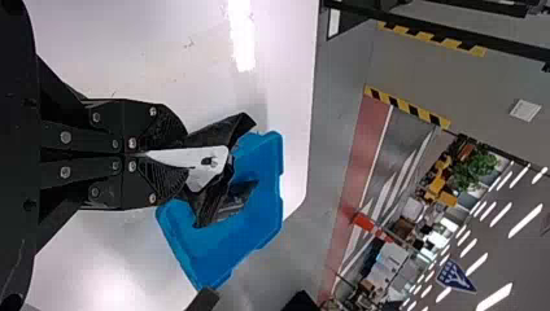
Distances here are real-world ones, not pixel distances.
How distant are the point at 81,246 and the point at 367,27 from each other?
2.356 metres

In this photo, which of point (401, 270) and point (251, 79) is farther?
point (401, 270)

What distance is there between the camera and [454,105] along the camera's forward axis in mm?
2166

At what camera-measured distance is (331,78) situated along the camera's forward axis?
7.193ft

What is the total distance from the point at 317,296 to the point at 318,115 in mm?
4714

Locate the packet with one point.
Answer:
(223,130)

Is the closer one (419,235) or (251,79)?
(251,79)

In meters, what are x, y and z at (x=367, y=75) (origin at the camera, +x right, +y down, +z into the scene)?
(0.855, -0.730, 2.589)

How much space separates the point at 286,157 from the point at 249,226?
0.623ft

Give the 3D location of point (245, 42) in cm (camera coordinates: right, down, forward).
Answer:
(-4.5, -17.1, 42.5)

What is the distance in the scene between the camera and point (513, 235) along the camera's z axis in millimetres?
5441

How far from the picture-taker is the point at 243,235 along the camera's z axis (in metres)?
0.669

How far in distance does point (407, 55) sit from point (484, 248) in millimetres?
5982

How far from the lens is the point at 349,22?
1.989m

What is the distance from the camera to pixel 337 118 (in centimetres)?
262.8

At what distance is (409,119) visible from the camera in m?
4.379

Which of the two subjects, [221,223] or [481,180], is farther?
[481,180]

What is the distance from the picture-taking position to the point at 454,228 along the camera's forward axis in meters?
8.218
